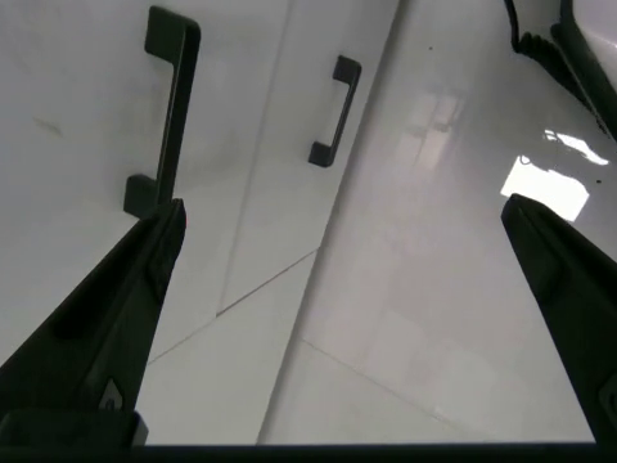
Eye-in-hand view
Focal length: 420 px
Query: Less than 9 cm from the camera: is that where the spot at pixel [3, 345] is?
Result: Nope
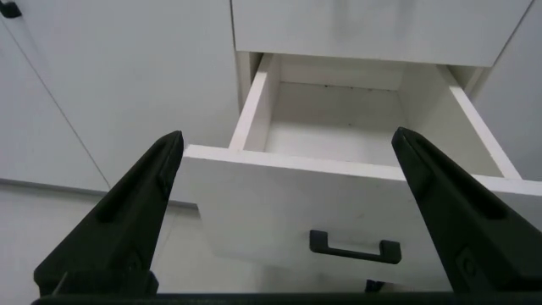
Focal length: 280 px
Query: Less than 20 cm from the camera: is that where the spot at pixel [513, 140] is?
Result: Nope
